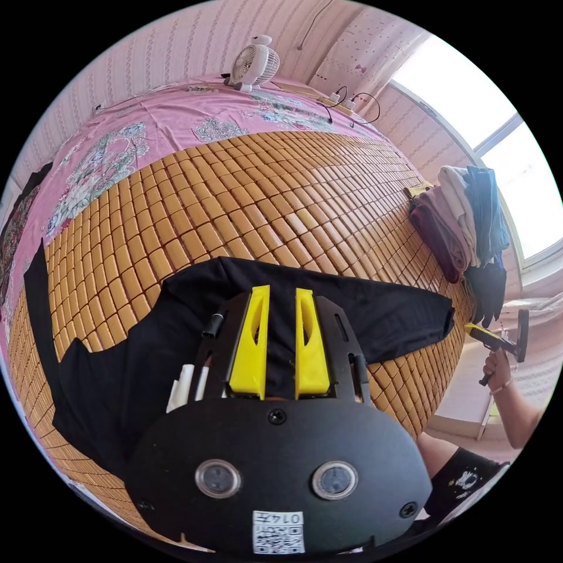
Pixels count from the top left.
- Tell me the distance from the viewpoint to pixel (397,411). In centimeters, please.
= 28.5
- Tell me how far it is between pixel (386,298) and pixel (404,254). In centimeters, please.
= 19.6
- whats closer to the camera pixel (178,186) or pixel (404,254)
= pixel (178,186)
